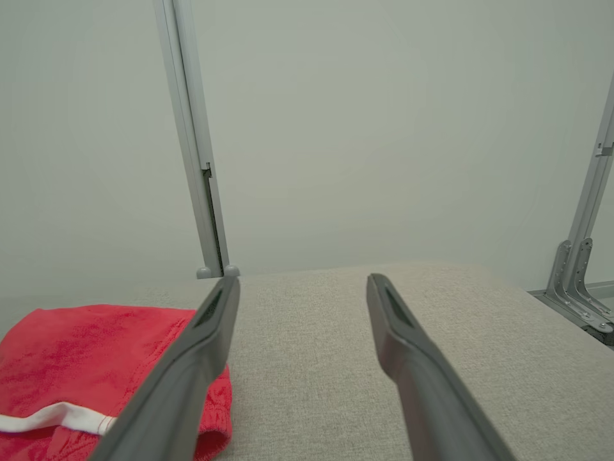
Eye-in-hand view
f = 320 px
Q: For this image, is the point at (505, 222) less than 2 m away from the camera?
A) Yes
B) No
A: A
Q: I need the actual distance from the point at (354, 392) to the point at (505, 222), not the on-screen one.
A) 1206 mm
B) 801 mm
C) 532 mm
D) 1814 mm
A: B
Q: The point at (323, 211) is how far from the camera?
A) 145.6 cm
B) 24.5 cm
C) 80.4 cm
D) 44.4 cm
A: C
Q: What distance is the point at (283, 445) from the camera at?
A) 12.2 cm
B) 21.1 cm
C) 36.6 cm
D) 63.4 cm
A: B
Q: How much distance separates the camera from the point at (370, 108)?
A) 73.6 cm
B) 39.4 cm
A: A
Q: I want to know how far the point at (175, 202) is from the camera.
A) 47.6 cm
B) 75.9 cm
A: B
